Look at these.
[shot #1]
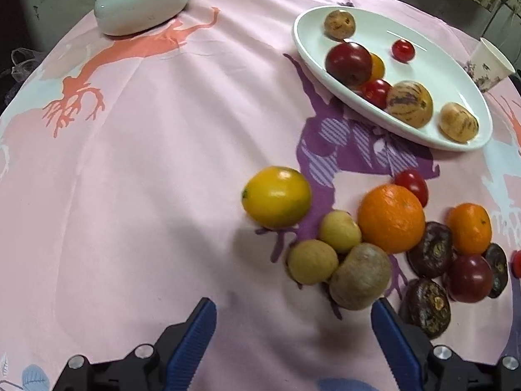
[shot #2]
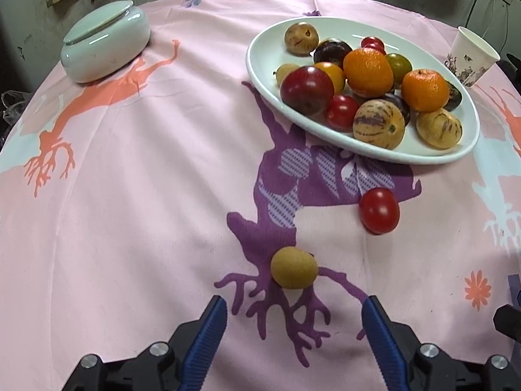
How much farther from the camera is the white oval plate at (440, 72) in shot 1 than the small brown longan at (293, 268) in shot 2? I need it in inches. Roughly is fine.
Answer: 5
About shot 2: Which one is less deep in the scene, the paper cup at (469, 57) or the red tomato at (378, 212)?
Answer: red tomato
